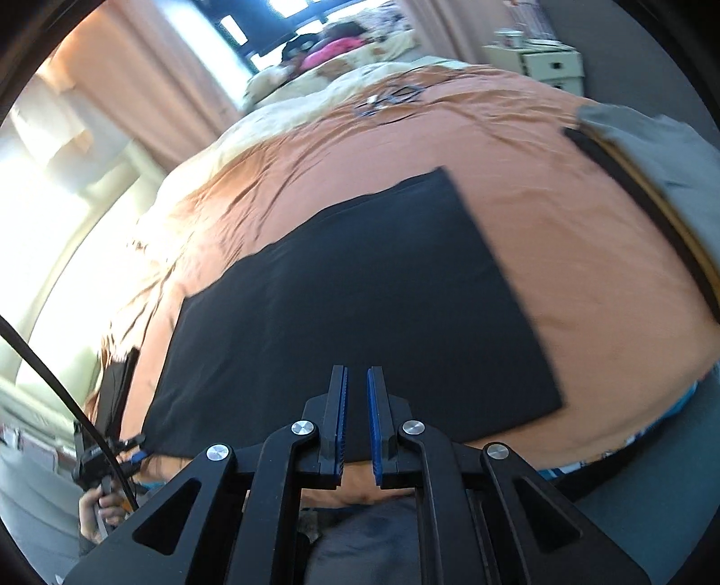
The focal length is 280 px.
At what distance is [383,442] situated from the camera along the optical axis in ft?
0.24

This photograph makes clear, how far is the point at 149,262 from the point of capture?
1.04 metres

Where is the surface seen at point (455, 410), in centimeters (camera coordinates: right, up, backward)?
(8.9, -9.4, -21.8)

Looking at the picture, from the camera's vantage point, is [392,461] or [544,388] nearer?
[392,461]

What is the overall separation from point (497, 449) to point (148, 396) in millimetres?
816

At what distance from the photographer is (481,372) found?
223mm

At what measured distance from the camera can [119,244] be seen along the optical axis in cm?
122.2

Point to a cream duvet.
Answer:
(315, 90)

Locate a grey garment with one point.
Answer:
[653, 149]

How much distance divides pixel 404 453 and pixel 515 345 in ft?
0.64

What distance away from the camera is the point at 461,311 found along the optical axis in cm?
26.2

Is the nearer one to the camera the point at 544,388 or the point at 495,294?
the point at 544,388

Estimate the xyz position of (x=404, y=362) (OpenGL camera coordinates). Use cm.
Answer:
(4.9, -5.9, -26.6)

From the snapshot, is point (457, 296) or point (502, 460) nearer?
point (502, 460)

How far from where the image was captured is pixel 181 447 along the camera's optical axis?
1.252 ft

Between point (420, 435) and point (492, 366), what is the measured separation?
0.18m

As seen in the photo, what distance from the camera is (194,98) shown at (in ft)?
3.53

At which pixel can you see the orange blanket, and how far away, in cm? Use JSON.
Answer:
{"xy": [563, 270], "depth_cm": 21.8}

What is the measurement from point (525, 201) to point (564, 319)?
0.526ft

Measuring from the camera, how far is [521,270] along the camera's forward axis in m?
0.25
